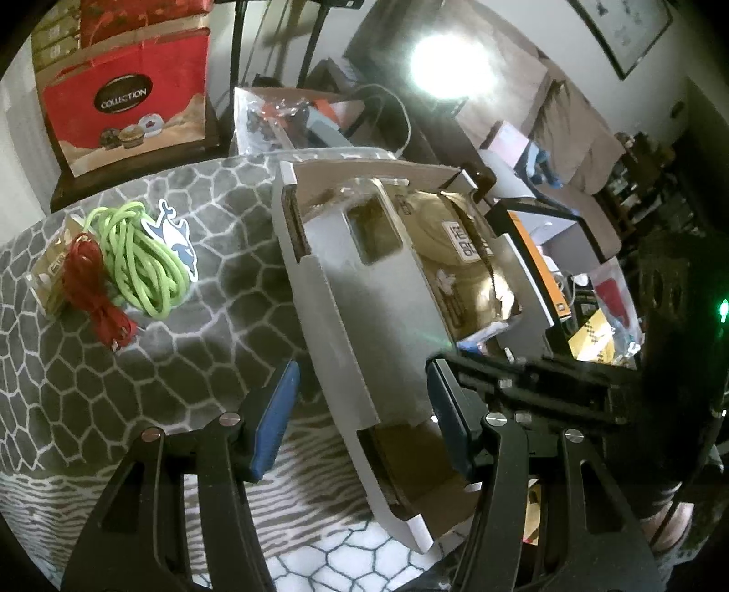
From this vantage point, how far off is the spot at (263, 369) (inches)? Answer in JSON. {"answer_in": 6.9}
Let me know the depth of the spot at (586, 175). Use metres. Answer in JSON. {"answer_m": 1.213}
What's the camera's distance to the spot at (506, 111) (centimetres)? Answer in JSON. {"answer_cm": 73.3}
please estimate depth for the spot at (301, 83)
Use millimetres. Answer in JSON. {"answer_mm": 725}
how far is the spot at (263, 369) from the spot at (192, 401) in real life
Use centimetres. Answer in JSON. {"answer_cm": 5.4}
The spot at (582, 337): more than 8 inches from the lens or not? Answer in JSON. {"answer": true}
